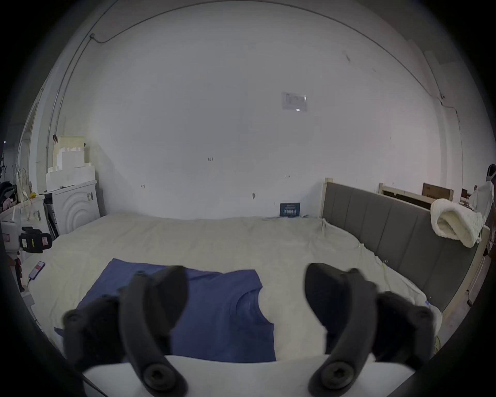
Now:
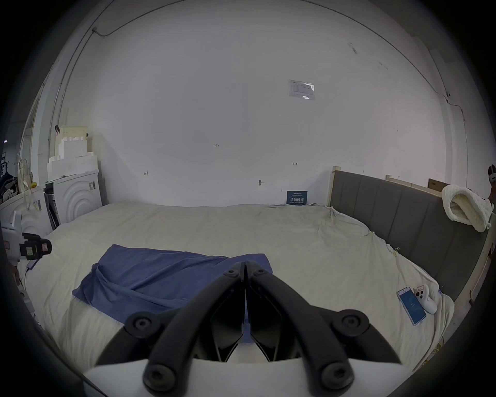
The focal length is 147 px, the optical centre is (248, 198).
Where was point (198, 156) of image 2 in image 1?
[193, 170]
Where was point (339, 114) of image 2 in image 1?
[331, 125]
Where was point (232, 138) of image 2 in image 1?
[226, 153]
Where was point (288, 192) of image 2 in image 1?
[281, 204]
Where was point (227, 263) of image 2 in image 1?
[220, 279]
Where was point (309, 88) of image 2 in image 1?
[302, 100]
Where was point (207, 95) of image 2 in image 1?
[201, 109]
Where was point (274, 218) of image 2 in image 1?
[267, 232]
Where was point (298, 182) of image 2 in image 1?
[291, 194]
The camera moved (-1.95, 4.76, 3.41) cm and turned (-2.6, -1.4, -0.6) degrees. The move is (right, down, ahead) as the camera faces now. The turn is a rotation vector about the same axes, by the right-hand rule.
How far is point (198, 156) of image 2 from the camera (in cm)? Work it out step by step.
In image 1: (193, 170)
Lens distortion: small
Without the rotation = (193, 170) rotated by (2.6, 1.4, 0.6) degrees = (197, 163)
Disparity in y = 163 − 156 = 7 px, too small to triangulate
Depth by eye ≈ 106.5 cm
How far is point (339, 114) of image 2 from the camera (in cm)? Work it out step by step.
In image 1: (331, 125)
Lens distortion: too large to triangulate
Depth by eye ≈ 98.9 cm
